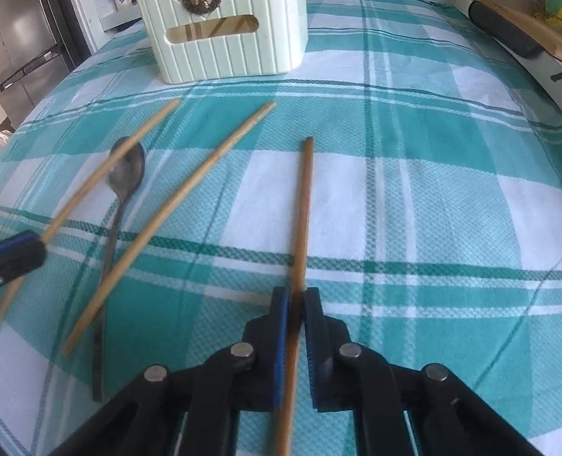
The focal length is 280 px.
Question: Locate a darker wooden chopstick and estimate the distance from the camera (centimeters).
Answer: (304, 206), 15 cm

Question: Taking the spot at (442, 270) as the reference, how far behind it is the holder located at (226, 28) in depth? Report lengths in centimeters. Round it. Answer in a sentence.
Answer: It's 8 cm deeper.

